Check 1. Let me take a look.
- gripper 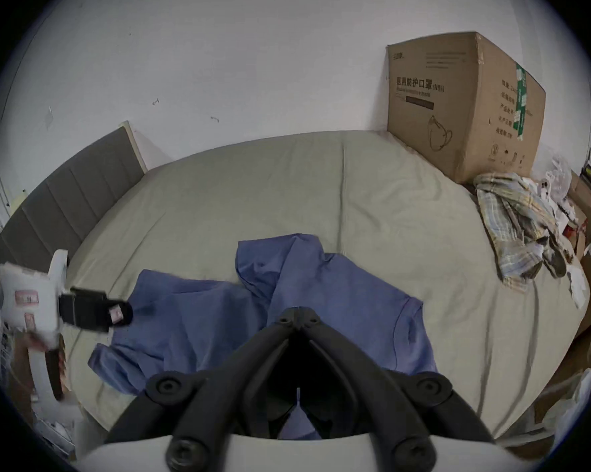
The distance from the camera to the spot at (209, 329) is 21.1 centimetres.
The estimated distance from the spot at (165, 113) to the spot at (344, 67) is 97.7 centimetres.
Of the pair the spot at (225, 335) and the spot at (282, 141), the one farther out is the spot at (282, 141).
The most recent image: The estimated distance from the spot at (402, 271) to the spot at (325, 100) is 89.3 centimetres.
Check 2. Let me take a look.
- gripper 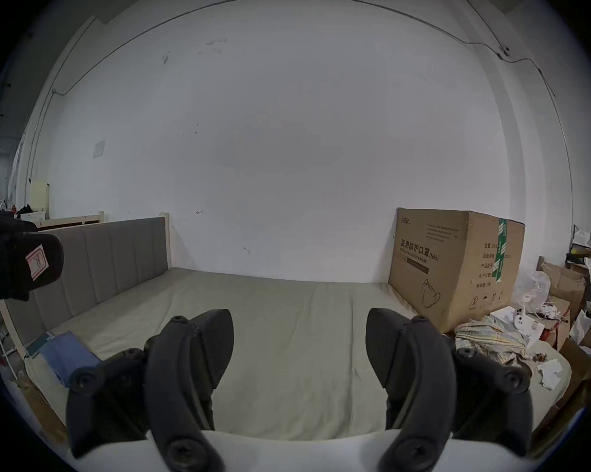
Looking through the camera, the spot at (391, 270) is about 110.1 centimetres away.
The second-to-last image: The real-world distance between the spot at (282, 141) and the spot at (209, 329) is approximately 80.3 centimetres.
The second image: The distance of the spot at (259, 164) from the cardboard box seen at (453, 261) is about 109.9 centimetres.
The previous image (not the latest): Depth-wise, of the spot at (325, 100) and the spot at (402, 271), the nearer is the spot at (402, 271).
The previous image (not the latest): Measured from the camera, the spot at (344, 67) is 65.4 centimetres away.
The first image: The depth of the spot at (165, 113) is 73.8 centimetres.
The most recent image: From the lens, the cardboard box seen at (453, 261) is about 55.2 centimetres away.
